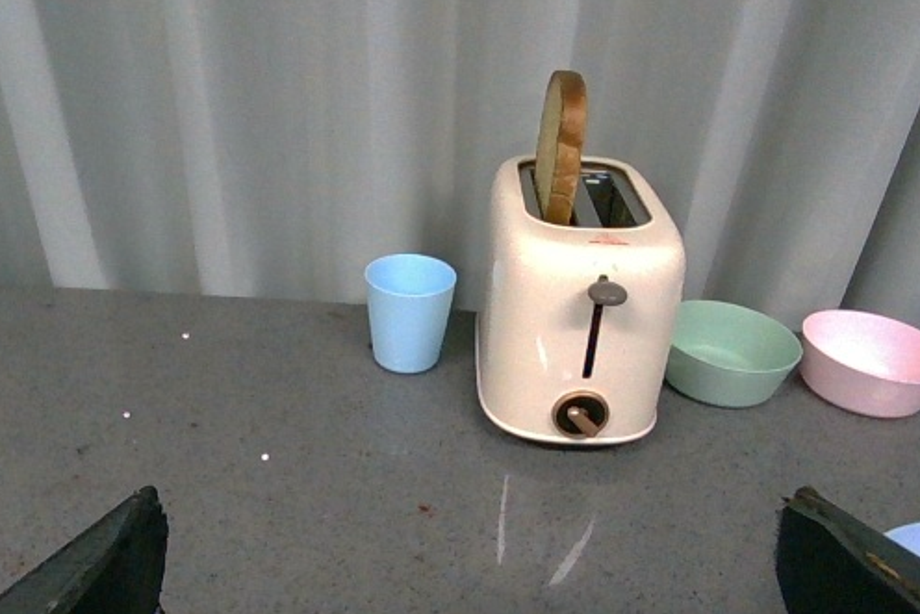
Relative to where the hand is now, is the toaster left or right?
To line up with the toaster, the gripper must shift right.
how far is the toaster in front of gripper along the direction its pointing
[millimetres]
In the gripper's forward direction, the gap from the tips to the toaster measures 361 millimeters.
